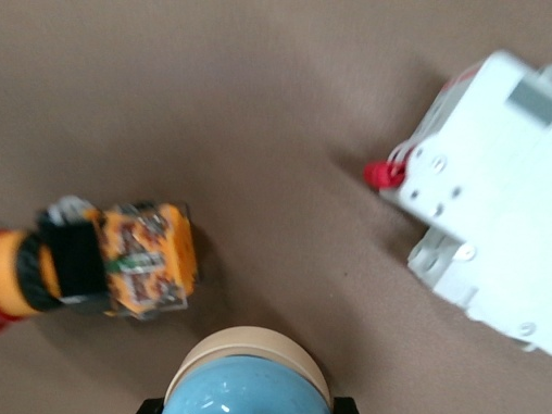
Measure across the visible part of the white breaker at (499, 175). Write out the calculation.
True size ≈ 7.5 cm
Endpoints: (499, 52), (499, 330)
Size in the image = 330 - 52 = 278 px
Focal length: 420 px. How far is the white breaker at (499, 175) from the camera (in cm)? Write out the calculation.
Distance from the camera = focal length * true size / size in the image = 420 * 7.5 / 278 = 11.3 cm
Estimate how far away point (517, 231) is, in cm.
11.4
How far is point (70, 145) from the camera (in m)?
0.152
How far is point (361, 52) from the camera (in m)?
0.139
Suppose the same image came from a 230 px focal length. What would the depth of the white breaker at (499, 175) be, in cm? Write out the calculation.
Distance from the camera = focal length * true size / size in the image = 230 * 7.5 / 278 = 6.2 cm
